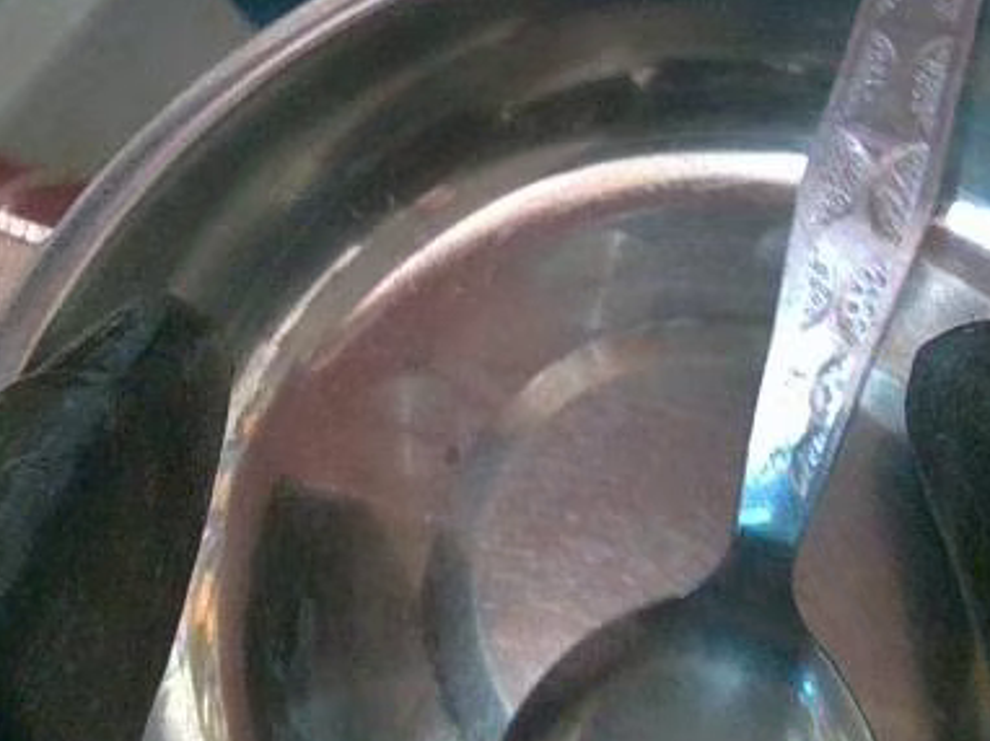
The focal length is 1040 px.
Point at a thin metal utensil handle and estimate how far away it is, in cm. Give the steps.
Pixel: (866, 203)
Opposite edges: (834, 92), (950, 128)
Size in pixels = √((950 − 834)² + (128 − 92)²) = 121 px
Actual size ≈ 1.2 cm
Depth = focal length × actual size ÷ size in pixels = 1040 × 1.2 ÷ 121 = 10.3 cm
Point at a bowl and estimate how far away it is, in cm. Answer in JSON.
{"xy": [467, 211], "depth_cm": 14.7}
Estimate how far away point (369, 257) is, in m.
0.145
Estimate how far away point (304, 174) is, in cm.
13.7
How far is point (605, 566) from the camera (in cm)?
12.1
